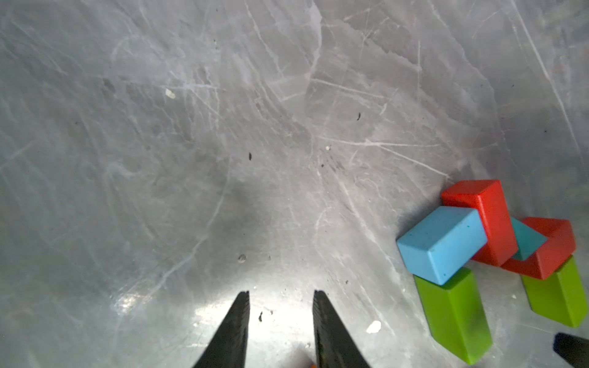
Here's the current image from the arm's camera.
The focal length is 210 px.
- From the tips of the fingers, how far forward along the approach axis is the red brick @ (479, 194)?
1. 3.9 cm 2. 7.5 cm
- 2
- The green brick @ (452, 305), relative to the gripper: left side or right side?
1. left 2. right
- 2
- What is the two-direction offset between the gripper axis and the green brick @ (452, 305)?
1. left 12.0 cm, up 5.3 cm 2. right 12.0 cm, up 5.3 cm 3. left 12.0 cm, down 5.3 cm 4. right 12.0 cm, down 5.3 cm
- 4
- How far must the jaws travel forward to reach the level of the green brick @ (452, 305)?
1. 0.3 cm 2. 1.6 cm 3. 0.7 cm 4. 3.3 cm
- 4
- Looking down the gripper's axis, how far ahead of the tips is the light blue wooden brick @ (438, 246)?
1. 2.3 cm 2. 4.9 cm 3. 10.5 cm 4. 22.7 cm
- 2
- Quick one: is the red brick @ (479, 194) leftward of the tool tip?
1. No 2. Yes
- 1
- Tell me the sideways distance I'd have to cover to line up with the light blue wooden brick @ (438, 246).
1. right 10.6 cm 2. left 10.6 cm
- 1
